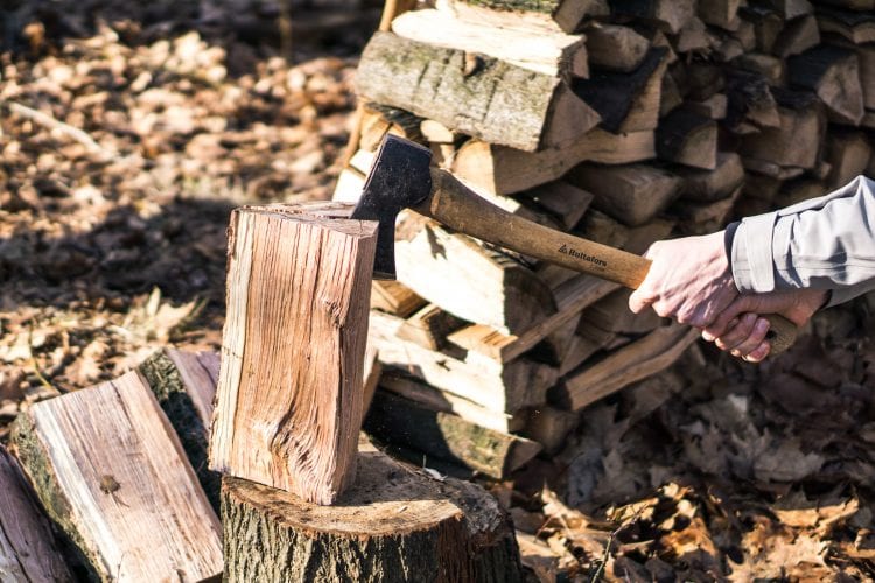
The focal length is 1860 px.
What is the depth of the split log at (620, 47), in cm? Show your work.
Endpoints: (585, 46), (650, 46)
Actual size ≈ 22.0 cm
Apparent size = 650 - 585 = 65 px
Depth = focal length · actual size / apparent size = 1860 · 22.0 / 65 = 629.5 cm
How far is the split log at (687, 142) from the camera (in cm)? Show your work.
Endpoints: (687, 107), (688, 167)
Actual size ≈ 22.3 cm
Apparent size = √((688 - 687)² + (167 - 107)²) = 60 px
Depth = focal length · actual size / apparent size = 1860 · 22.3 / 60 = 691.3 cm
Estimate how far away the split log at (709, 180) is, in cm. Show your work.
Endpoints: (679, 194), (743, 166)
Actual size ≈ 27.2 cm
Apparent size = √((743 - 679)² + (194 - 166)²) = 70 px
Depth = focal length · actual size / apparent size = 1860 · 27.2 / 70 = 722.7 cm
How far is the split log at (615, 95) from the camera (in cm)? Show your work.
Endpoints: (573, 86), (663, 86)
Actual size ≈ 30.8 cm
Apparent size = 663 - 573 = 90 px
Depth = focal length · actual size / apparent size = 1860 · 30.8 / 90 = 636.5 cm
